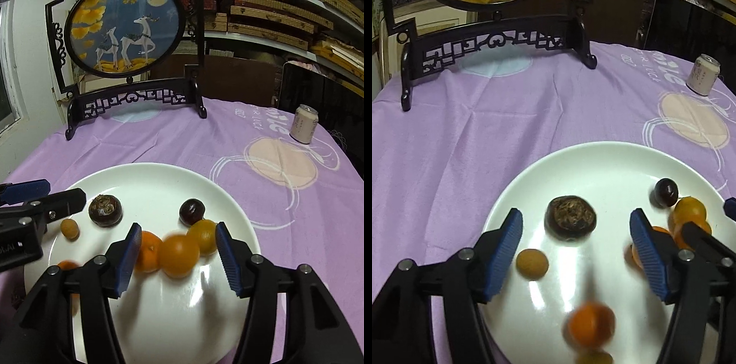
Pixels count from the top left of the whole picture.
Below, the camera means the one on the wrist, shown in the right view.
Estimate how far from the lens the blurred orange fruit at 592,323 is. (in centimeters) Its depth is about 11.4 centimeters.
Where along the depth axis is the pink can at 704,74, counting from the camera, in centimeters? Somewhere near 41.3 centimeters.
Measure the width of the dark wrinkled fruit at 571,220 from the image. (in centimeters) 4.4 centimeters, roughly.
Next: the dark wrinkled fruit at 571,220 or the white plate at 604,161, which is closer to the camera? The dark wrinkled fruit is closer to the camera.
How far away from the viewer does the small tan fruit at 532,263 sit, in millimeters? Close to 149 millimeters.
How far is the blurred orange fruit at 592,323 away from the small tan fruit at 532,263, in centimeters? 6.3 centimeters or so.
